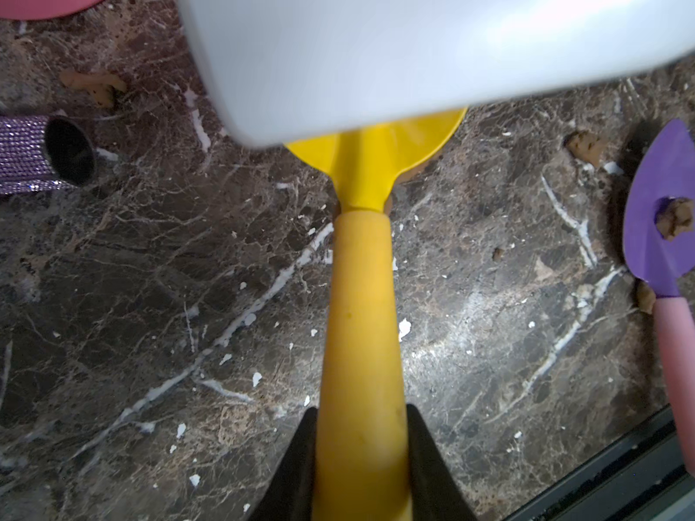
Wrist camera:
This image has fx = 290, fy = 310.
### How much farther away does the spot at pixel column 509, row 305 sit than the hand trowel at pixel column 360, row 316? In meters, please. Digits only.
0.126

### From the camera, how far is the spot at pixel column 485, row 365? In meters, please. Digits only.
0.200

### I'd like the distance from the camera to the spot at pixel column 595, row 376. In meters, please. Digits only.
0.205

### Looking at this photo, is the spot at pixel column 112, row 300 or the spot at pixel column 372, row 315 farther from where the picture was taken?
spot at pixel column 112, row 300

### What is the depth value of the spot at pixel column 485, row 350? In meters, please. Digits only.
0.200

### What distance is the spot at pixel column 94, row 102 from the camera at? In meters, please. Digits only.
0.184

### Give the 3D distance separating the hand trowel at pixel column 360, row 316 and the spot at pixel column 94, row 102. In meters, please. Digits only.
0.222

